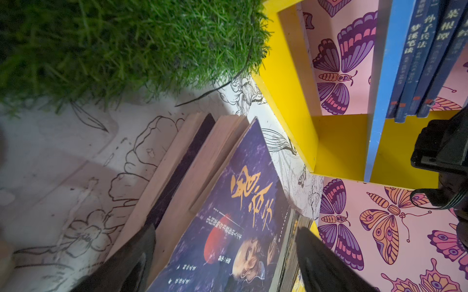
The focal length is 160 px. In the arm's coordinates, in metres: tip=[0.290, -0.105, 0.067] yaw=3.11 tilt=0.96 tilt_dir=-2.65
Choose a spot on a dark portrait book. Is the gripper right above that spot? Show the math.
Dark portrait book: at (228, 227)
Spot straight below the gripper: (199, 225)
Error right in the picture ≈ 0.040 m
Error up in the picture ≈ -0.020 m
Picture right, in the arm's axes = (cos(yaw), sin(yaw)) = (cos(3.11), sin(3.11)) = (-1.000, 0.032)
Picture up, in the arm's axes = (-sin(yaw), cos(yaw)) = (-0.032, -1.000)
Move = error right × picture right + error up × picture up = 0.040 × (-1.000, 0.032) + (-0.020) × (-0.032, -1.000) = (-0.039, 0.021) m
Goal = tip + move = (0.290, -0.105) + (-0.039, 0.021) = (0.251, -0.084) m
Length of the move = √((-0.039)² + 0.021²) = 0.044 m
Lined up (within 0.02 m)? 0.044 ≥ 0.02, so no
